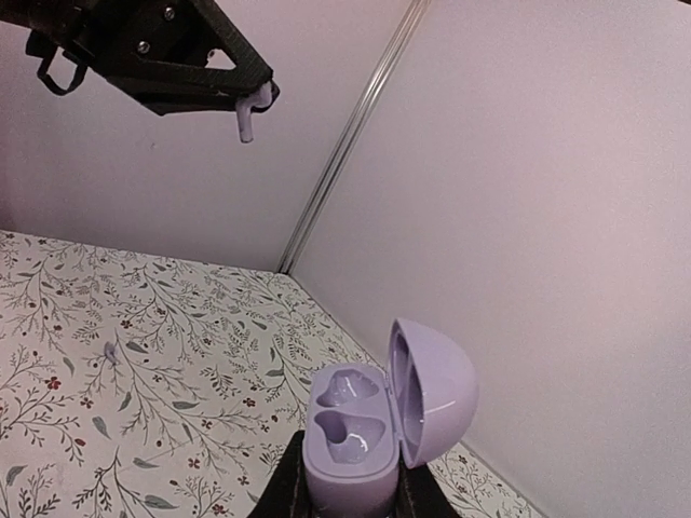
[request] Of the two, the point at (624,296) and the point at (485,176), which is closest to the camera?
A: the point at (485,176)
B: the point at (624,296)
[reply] B: the point at (624,296)
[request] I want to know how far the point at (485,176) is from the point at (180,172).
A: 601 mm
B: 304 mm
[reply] A: 601 mm
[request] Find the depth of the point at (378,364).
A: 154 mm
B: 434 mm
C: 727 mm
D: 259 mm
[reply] C: 727 mm
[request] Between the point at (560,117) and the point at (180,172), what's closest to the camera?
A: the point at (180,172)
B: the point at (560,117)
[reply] B: the point at (560,117)
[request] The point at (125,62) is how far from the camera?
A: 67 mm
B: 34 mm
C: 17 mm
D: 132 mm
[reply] D: 132 mm
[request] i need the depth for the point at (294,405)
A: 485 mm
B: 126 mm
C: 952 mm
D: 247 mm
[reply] A: 485 mm
